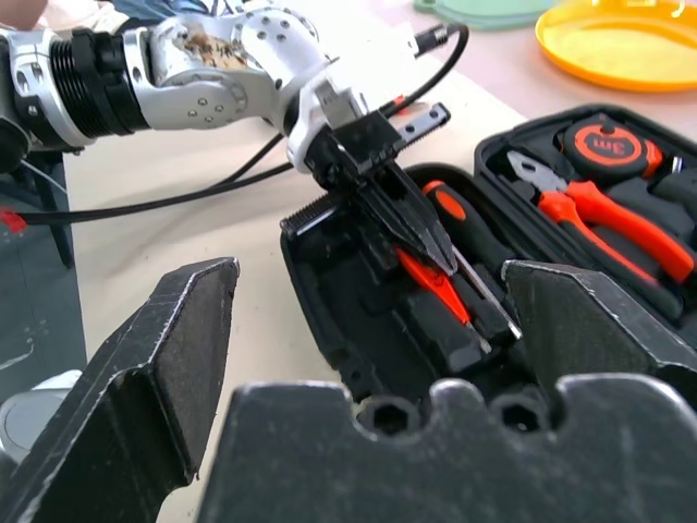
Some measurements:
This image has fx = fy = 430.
The surface at <187, 203> is at a depth of 0.338 m.
The distance from the camera to the surface at <316, 350> is 0.246 m.
The distance of the surface at <187, 203> from the surface at <161, 73> is about 0.112 m.
In this image, the depth of the surface at <640, 268> is roughly 0.243 m.
Looking through the camera, the surface at <161, 73> is about 0.247 m away.
The surface at <181, 19> sits 0.252 m from the camera.
Between the surface at <559, 23> and the surface at <530, 189>, the greater distance from the camera belongs to the surface at <559, 23>.
